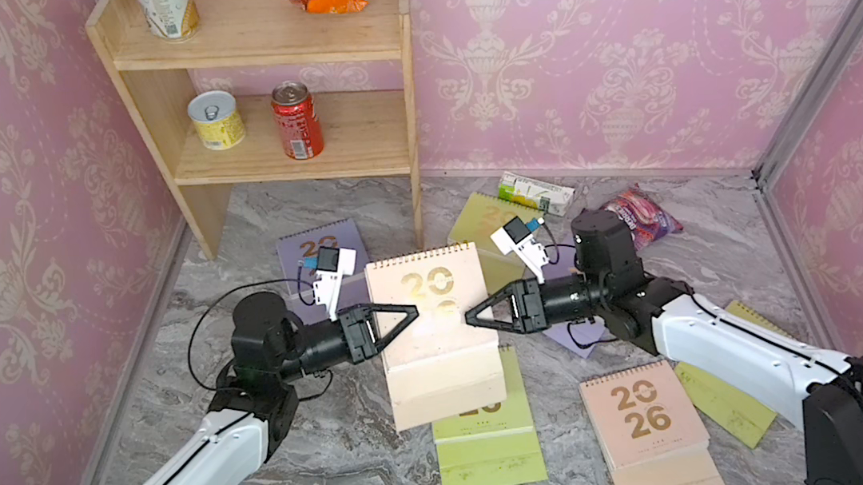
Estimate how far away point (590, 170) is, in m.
1.260
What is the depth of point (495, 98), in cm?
112.0
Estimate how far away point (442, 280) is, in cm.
77.4
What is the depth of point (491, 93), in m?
1.110
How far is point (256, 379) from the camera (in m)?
0.662
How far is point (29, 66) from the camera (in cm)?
78.8
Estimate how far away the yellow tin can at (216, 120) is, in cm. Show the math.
Edge pixels: (216, 89), (216, 150)
Physical size ≈ 9.9 cm
Size in pixels = 150 − 89 = 61 px
Focal length ≈ 590 px
Depth = focal length × physical size ÷ size in pixels = 590 × 9.9 ÷ 61 = 95.8 cm
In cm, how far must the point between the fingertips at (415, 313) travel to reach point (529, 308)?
15.0
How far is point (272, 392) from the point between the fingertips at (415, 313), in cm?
20.1
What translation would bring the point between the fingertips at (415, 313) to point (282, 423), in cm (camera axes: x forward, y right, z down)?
-12.0, -13.8, 10.3
